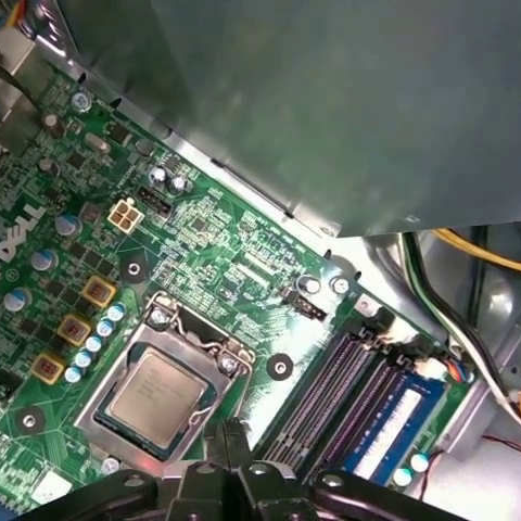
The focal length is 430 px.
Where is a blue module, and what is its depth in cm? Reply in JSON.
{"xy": [392, 433], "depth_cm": 16.9}
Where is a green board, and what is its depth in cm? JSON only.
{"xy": [216, 254], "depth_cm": 18.2}
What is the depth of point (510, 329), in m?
0.207
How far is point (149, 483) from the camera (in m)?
0.101
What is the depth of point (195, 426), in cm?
17.8
